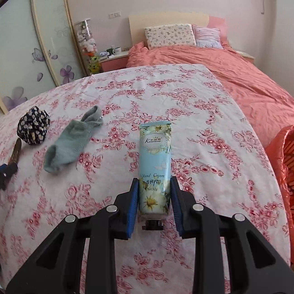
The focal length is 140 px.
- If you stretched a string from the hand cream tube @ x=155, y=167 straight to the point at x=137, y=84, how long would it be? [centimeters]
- 21.6 cm.
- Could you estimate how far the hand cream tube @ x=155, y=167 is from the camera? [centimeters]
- 11.0 cm.
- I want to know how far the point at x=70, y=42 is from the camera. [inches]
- 53.8 in.
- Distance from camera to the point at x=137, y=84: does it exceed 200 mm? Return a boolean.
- True
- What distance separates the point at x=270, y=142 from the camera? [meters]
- 0.416 m.
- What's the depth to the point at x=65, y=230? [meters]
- 0.054 m.
